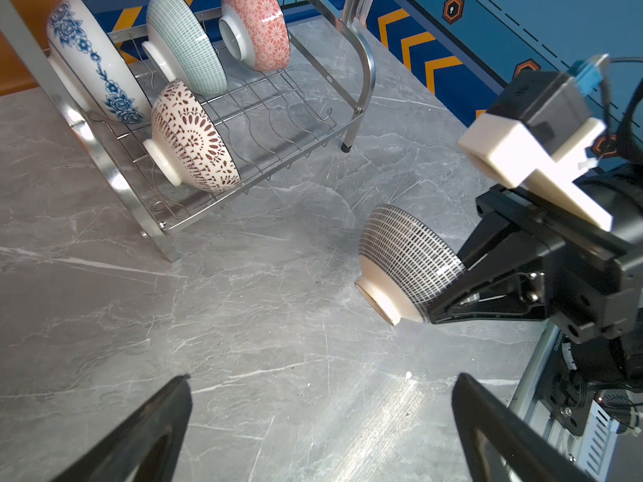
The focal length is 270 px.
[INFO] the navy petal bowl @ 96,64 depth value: 25 centimetres
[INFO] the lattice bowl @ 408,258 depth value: 19 centimetres
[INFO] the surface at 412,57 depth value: 67 centimetres
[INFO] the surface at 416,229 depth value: 20 centimetres
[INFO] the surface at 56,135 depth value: 34 centimetres
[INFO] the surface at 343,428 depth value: 30 centimetres
